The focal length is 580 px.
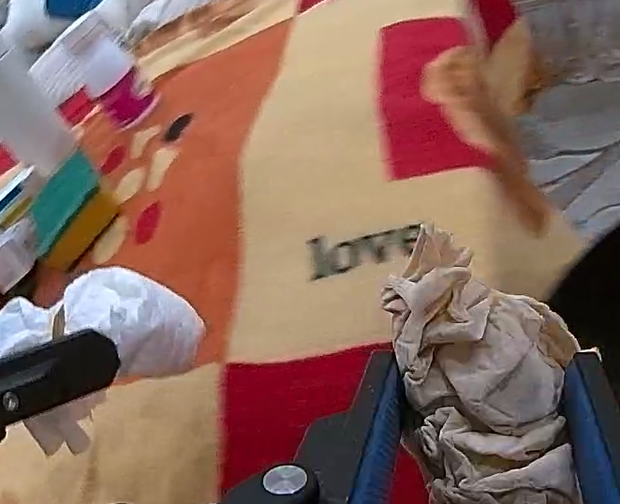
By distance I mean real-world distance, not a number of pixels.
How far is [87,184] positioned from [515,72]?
16.52 inches

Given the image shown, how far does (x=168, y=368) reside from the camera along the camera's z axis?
18.7 cm

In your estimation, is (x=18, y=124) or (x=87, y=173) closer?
(x=87, y=173)

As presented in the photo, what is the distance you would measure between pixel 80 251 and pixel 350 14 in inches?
10.39

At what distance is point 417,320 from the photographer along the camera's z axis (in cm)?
10.9

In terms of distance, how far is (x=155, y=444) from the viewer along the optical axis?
232mm

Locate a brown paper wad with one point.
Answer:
[489, 403]

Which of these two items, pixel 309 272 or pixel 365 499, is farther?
pixel 309 272

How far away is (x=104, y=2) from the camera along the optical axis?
1532mm

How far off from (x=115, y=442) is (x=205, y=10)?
52.9 centimetres

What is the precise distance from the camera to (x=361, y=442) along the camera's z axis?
9.2 cm

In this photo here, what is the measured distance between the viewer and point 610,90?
0.92m

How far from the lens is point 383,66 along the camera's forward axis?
340 mm

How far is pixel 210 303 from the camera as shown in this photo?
274mm

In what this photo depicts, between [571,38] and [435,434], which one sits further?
[571,38]

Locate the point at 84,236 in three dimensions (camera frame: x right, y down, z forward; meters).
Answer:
(-0.160, -0.009, 0.384)

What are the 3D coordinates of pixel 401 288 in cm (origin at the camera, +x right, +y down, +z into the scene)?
(1.8, 0.7, 11.4)

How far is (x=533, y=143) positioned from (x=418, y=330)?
928mm
